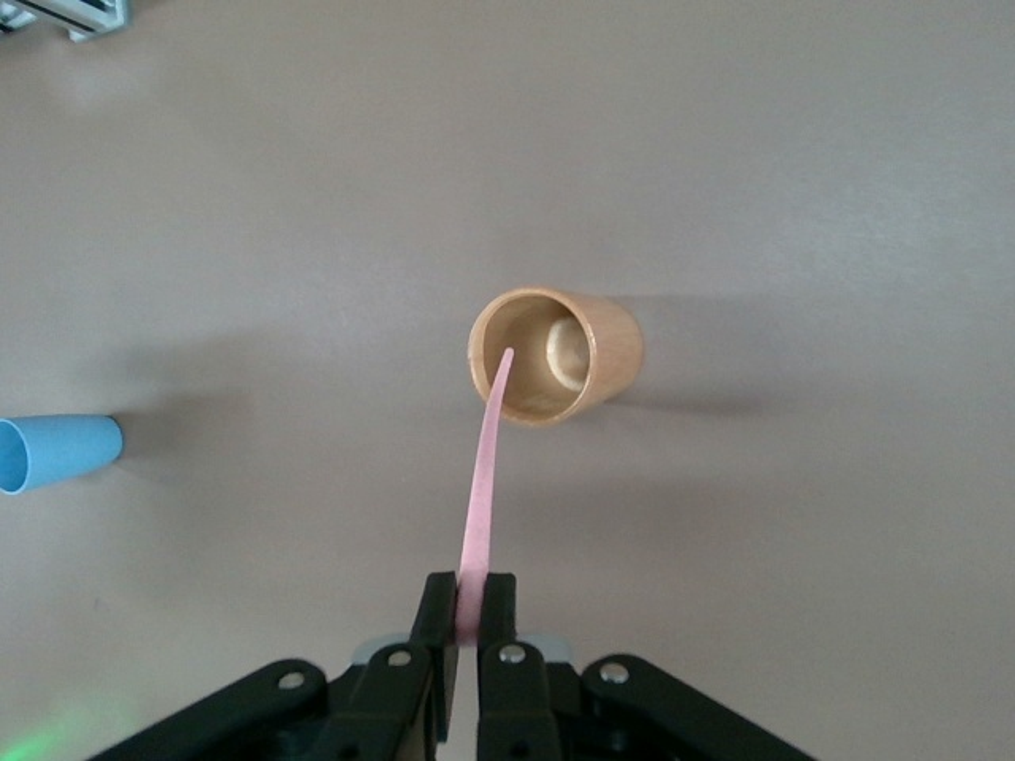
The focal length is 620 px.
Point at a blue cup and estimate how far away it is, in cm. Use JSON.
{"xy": [54, 452], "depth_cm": 61.9}
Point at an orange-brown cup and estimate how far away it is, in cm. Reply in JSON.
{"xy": [555, 359], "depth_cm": 46.9}
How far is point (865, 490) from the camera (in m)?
0.401
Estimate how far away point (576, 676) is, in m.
0.117
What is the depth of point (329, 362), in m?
0.568
